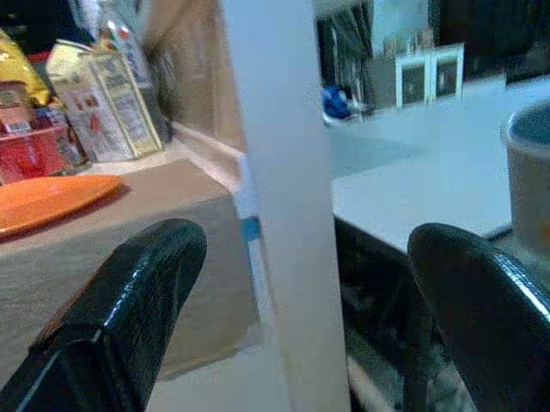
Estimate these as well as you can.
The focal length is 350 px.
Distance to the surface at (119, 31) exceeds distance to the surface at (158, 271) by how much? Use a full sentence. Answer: In this image, the surface at (119, 31) is behind the surface at (158, 271) by roughly 0.497 m.
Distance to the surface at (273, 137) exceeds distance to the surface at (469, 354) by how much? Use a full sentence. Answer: In this image, the surface at (273, 137) is behind the surface at (469, 354) by roughly 0.266 m.
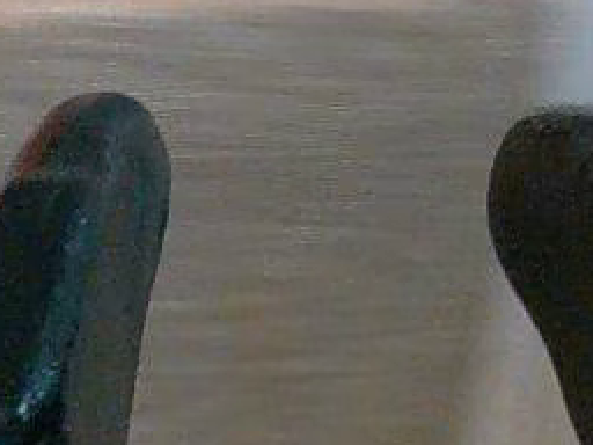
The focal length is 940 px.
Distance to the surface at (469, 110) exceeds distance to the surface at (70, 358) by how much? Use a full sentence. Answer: In this image, the surface at (469, 110) is behind the surface at (70, 358) by roughly 0.198 m.
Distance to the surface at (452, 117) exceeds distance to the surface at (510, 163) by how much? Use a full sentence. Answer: In this image, the surface at (452, 117) is behind the surface at (510, 163) by roughly 0.160 m.
